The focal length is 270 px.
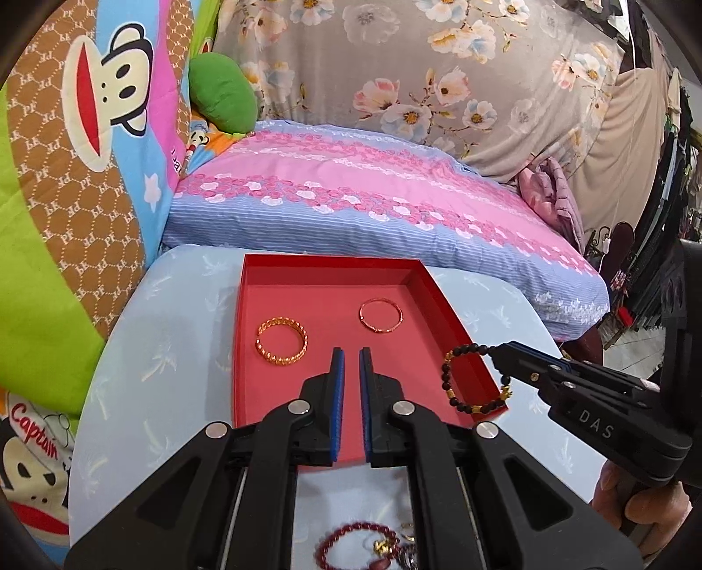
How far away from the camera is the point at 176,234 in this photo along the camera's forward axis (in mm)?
406

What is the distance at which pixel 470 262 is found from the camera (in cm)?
50.4

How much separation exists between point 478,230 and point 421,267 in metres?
0.31

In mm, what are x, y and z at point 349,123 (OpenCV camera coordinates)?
(-5, -699, 1021)

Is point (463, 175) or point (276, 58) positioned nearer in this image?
point (276, 58)

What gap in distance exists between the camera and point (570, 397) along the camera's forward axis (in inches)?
3.01

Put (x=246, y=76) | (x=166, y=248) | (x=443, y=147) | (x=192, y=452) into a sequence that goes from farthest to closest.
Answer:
(x=443, y=147), (x=246, y=76), (x=166, y=248), (x=192, y=452)

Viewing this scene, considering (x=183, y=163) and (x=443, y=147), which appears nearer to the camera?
(x=183, y=163)

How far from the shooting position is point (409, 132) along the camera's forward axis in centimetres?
105.5

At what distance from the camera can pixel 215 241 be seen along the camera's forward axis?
421 mm

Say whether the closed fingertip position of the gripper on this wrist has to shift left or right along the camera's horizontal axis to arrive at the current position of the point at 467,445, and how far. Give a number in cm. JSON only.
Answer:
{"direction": "right", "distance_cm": 3.3}

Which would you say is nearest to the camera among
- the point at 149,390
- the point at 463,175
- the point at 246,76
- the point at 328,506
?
the point at 328,506

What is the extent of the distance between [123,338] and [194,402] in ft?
0.41

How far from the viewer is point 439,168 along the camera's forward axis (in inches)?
35.73

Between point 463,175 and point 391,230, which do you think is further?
point 463,175

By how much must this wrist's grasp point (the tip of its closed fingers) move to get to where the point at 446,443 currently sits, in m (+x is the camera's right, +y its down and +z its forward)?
(0.025, 0.006, -0.073)

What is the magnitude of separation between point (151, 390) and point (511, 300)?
561 millimetres

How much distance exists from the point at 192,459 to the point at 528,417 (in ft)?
1.19

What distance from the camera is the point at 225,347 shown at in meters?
0.26

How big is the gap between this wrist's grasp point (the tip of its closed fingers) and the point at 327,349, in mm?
167

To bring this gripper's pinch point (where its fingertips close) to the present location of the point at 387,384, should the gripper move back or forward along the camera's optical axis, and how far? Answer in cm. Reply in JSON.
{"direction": "back", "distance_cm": 3.9}

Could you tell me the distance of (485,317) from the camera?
38.8 centimetres

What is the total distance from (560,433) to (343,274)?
1.265ft

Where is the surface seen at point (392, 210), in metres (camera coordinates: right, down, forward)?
(0.082, -0.149, 0.526)

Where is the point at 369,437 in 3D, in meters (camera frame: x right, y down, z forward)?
(0.005, 0.044, 0.069)

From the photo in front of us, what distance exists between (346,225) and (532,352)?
1.190 feet

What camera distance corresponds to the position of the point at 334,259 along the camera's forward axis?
34.3 centimetres
